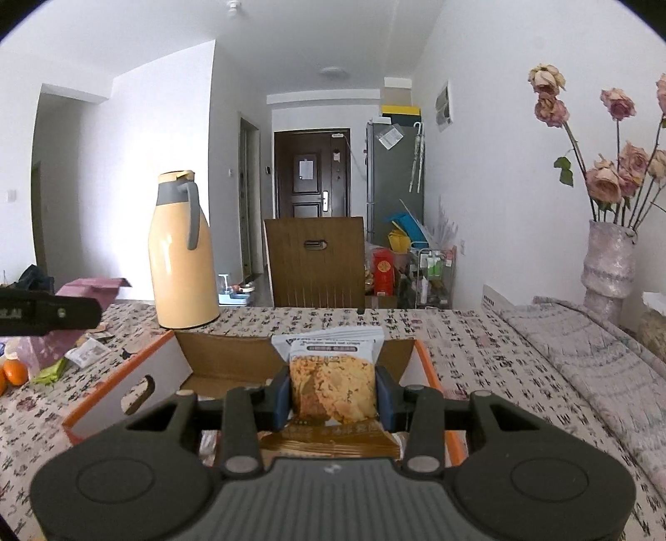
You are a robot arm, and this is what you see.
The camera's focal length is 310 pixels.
Does the spot at pixel 153,158 appear deeper in the image than the spot at pixel 470,288?
[1] No
[2] Yes

[2]

I need the actual distance from the spot at pixel 243,327 to the spot at pixel 153,158, not the on-screen one.
[1] 2.79 m
[2] 1.76 m
[3] 1.11 m

[1]

Next: depth of the spot at pixel 369,107 minus depth of the spot at pixel 522,82.
[1] 3.22 m
[2] 4.84 m
[3] 7.27 m
[4] 2.14 m

[1]

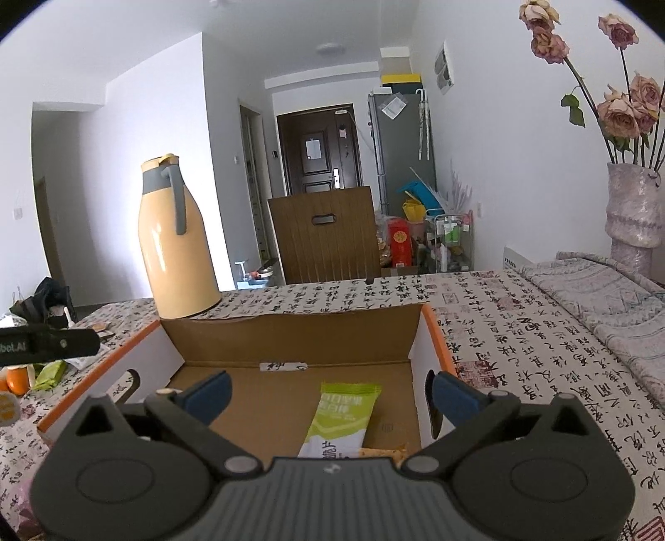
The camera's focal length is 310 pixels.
Does the spot at pixel 260,256 appear deeper in the image than the spot at pixel 415,122?
[1] Yes
[2] No

[1]

I need the actual distance from the spot at pixel 537,93 to the spot at pixel 504,210, not the on-screen one.
[1] 1.04 m
[2] 0.65 m

[2]

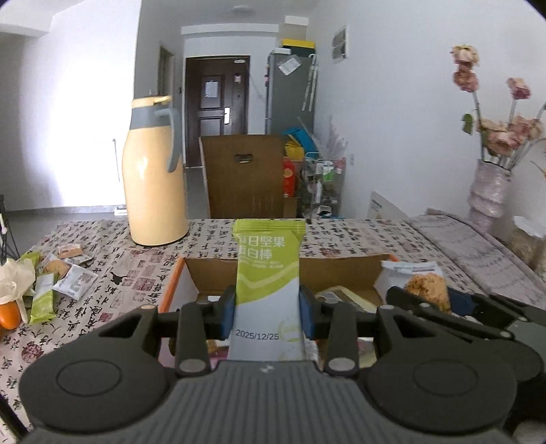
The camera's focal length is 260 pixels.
Does the spot at pixel 366,165 appear deeper in the image than the spot at pixel 403,98?
[1] No
[2] Yes

[2]

I need the actual distance from the spot at pixel 289,225 to the spot at pixel 363,157, not the on-screen one.
[1] 2.63 m
[2] 1.70 m

[2]

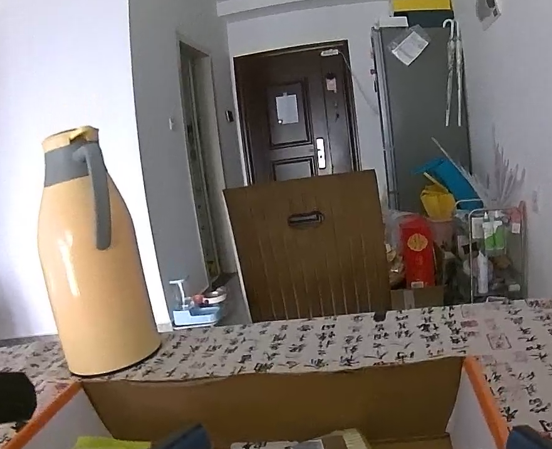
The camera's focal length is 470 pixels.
Does the spot at pixel 426,106 appear deeper in the image than the spot at pixel 428,353?
[1] Yes
[2] No

[1]

I need the actual distance from the spot at pixel 168,15 to the spot at pixel 428,353, not the on-screen one.
[1] 3.43 m
[2] 0.63 m
[3] 1.95 m
[4] 1.10 m

[1]

